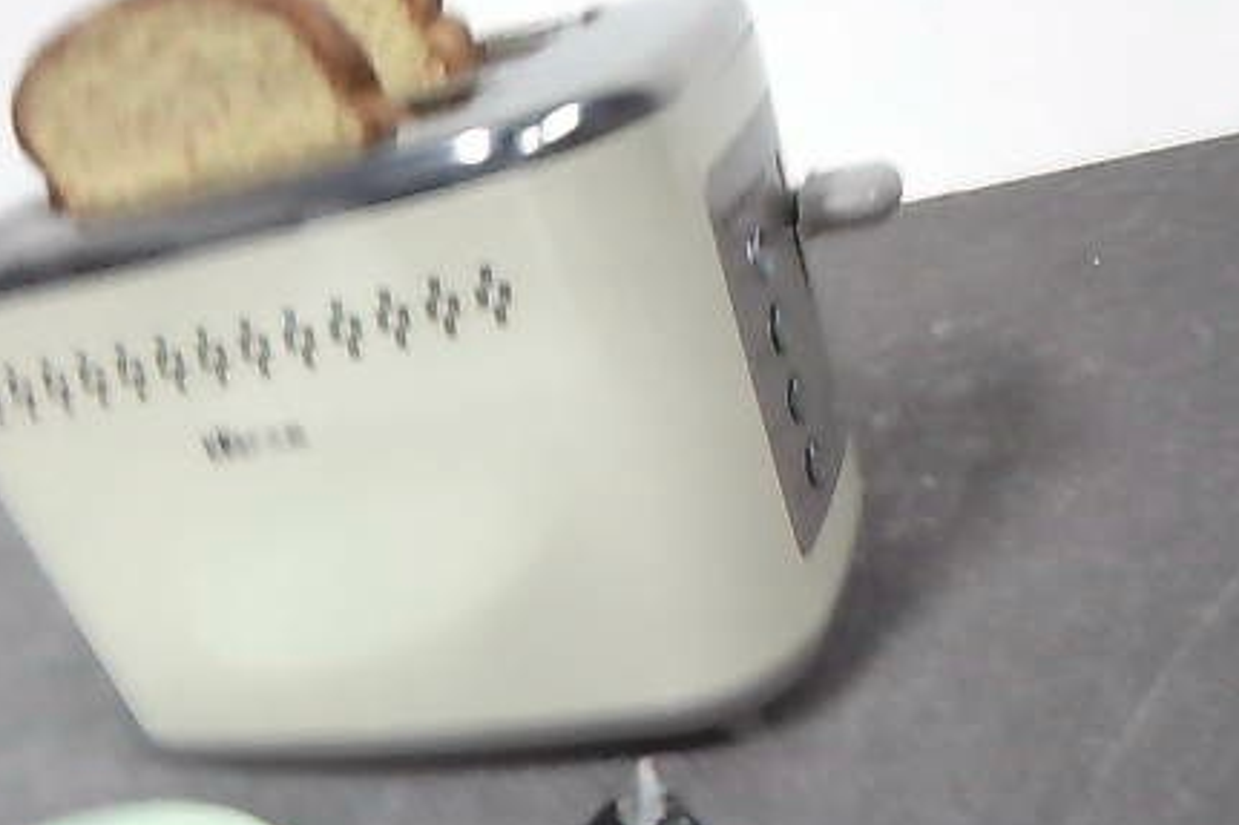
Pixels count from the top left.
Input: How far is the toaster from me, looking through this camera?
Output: About 327 mm.
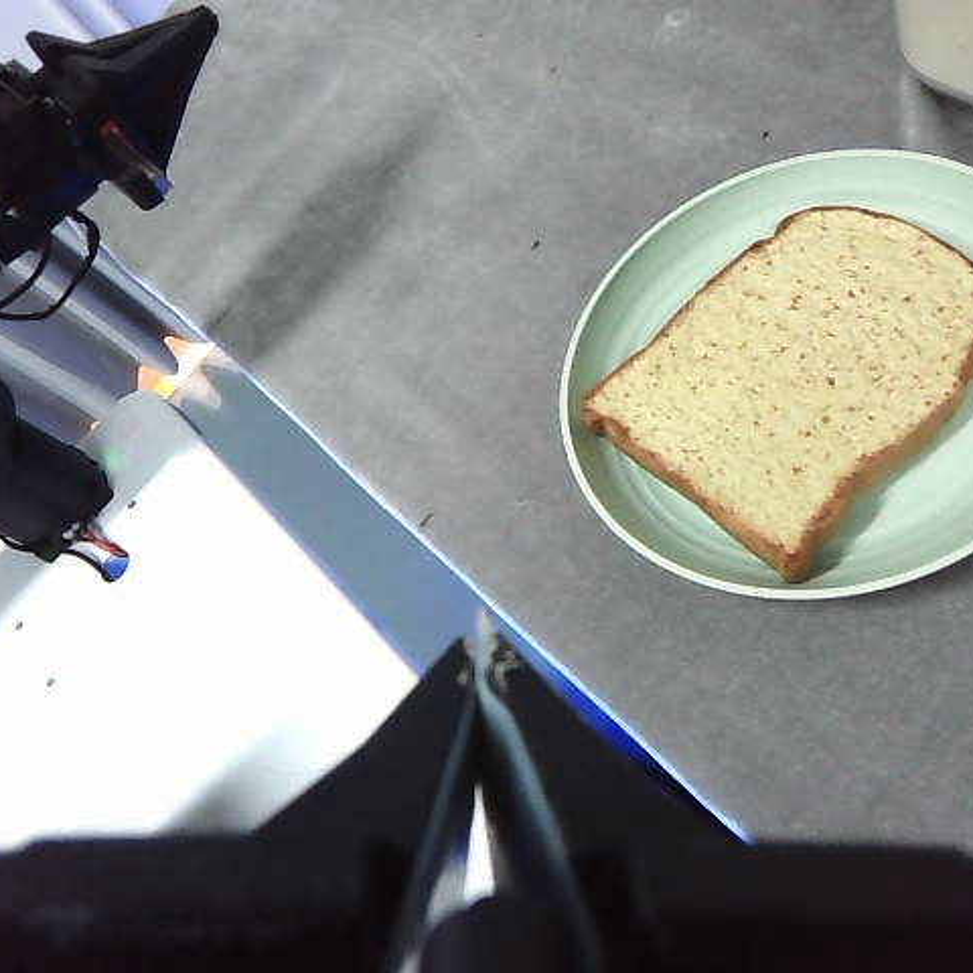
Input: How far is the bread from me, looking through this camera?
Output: About 355 mm.
